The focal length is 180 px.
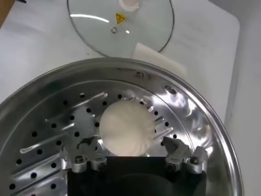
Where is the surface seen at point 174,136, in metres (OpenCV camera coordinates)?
(0.070, 0.060, 0.282)

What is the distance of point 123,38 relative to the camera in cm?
44.2

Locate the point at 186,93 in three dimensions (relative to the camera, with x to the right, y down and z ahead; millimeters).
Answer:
(70, -6, 225)

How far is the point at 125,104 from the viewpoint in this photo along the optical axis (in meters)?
0.237

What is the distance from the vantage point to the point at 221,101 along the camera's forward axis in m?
0.521

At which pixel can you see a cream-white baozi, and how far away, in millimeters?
(126, 127), 225 millimeters

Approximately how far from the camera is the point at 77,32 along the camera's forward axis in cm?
40.9

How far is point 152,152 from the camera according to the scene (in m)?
0.275

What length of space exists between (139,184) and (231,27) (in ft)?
2.109

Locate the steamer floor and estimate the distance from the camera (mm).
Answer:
(45,143), 215 mm

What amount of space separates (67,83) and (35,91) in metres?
0.045

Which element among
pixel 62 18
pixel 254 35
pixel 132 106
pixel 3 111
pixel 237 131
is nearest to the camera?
pixel 3 111

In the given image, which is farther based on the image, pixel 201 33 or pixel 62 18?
pixel 201 33

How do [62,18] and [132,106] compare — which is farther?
[62,18]

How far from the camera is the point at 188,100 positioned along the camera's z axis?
0.761ft

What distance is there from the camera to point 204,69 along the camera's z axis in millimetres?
521

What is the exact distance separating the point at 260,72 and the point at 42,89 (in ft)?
1.724

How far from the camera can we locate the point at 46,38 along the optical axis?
0.384 meters

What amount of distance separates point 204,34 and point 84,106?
1.539ft
